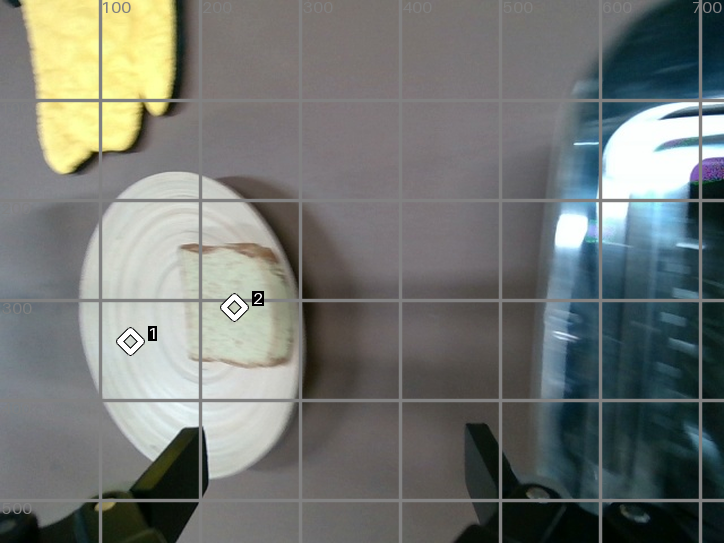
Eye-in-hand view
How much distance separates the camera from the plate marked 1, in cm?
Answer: roughly 48.7 cm
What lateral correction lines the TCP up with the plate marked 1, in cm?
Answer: left by 24.8 cm
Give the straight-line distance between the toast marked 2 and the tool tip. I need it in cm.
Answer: roughly 24.7 cm
